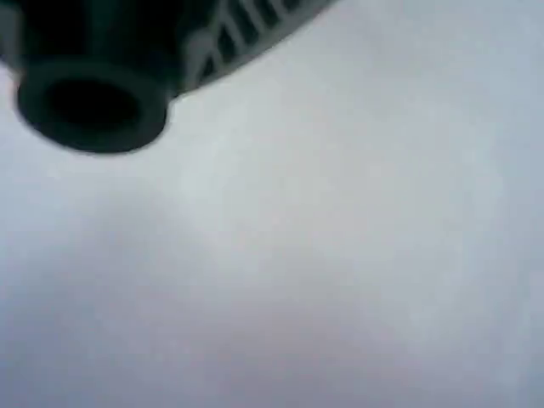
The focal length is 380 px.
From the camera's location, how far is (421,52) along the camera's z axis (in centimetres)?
15.2

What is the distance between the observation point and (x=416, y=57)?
0.152 metres

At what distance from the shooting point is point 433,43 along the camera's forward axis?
15.0cm

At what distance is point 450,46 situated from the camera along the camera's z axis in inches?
5.92

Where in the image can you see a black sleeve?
[89,105]

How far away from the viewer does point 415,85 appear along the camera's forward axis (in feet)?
0.514
